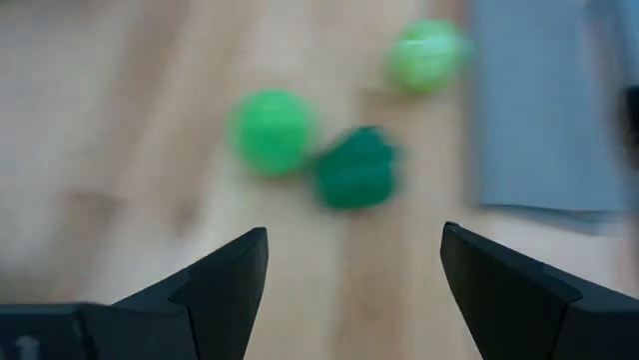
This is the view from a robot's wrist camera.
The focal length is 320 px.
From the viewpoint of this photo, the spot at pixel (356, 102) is twenty-four centimetres away.
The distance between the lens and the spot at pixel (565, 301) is six centimetres.
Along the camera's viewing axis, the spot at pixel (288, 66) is twenty-four centimetres out.
